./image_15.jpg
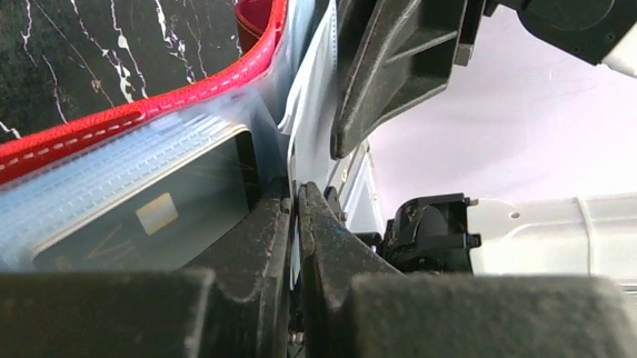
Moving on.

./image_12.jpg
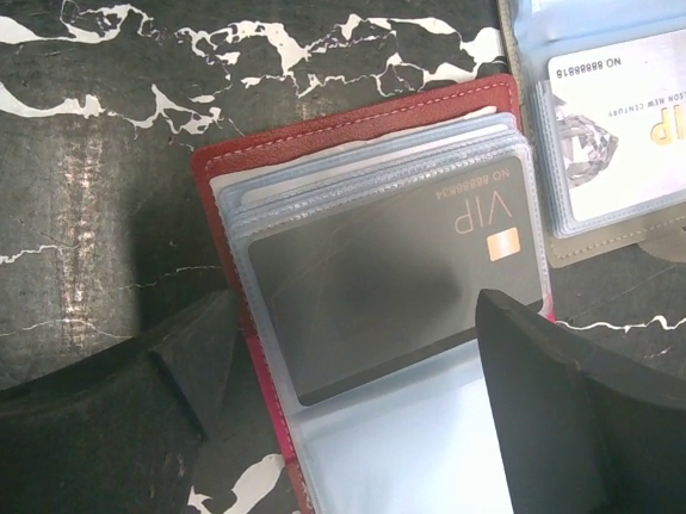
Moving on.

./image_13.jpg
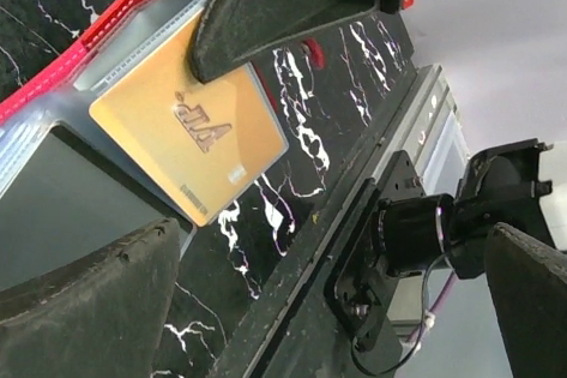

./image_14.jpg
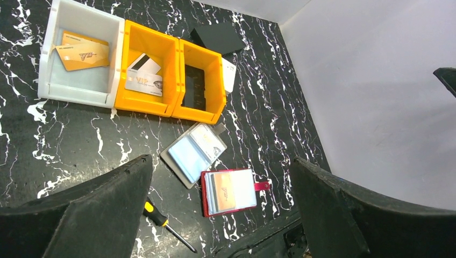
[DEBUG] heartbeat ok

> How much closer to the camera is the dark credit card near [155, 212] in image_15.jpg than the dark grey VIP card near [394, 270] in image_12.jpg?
4.1 centimeters
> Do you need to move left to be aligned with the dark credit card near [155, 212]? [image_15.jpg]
yes
